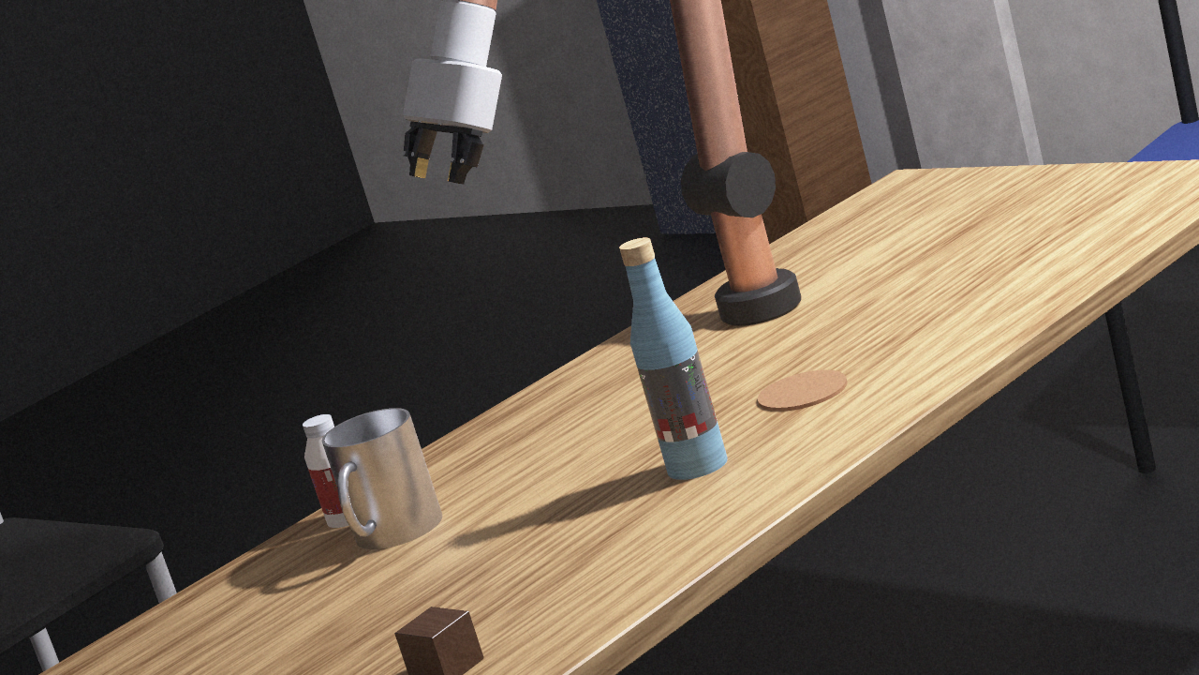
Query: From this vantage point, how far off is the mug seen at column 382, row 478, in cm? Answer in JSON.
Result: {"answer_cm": 202}
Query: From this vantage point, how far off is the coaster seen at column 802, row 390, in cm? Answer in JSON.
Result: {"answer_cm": 213}
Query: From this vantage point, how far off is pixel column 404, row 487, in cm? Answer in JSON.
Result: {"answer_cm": 203}
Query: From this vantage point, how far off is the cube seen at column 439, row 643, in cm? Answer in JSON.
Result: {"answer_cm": 171}
